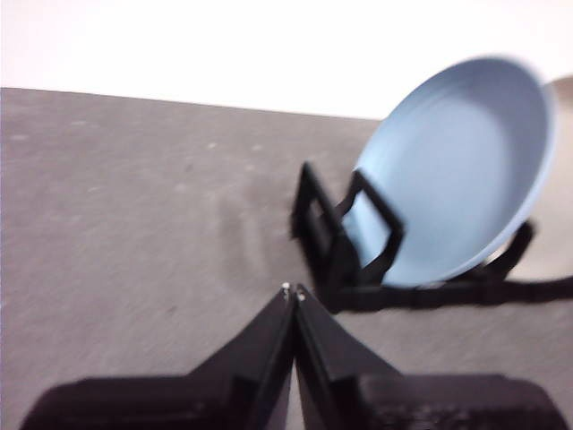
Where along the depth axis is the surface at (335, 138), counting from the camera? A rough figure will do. 70 centimeters
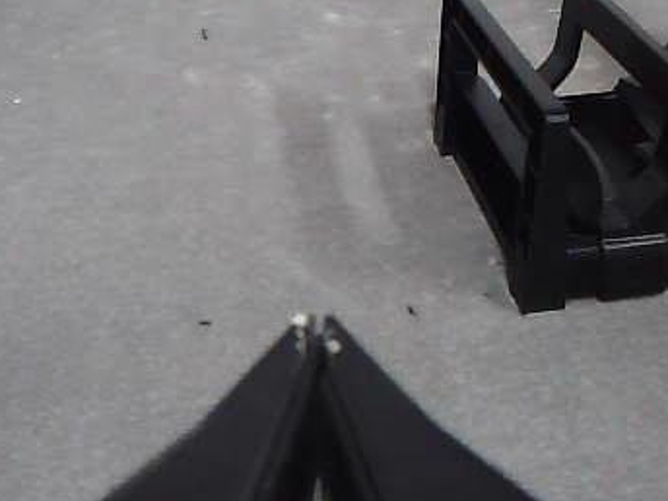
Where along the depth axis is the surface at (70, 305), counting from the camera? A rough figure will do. 32 centimeters
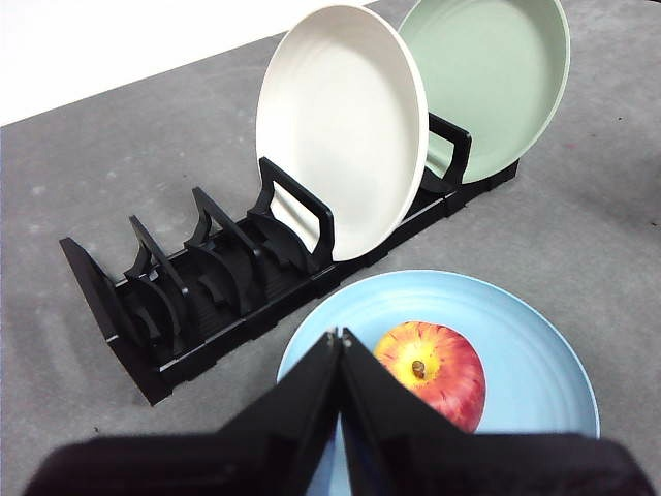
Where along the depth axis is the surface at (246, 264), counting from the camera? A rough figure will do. 41 centimeters
